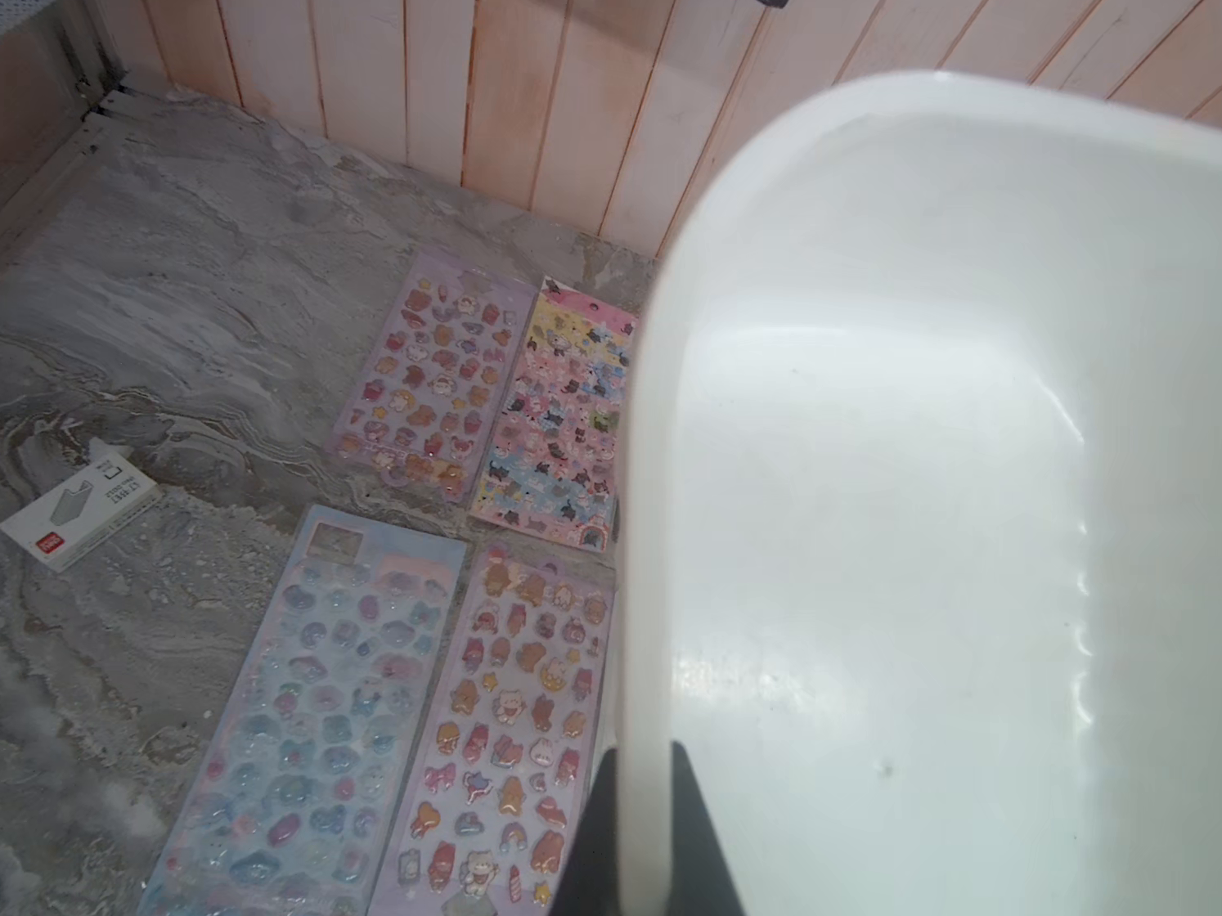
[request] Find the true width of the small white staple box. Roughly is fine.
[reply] Around 3 cm
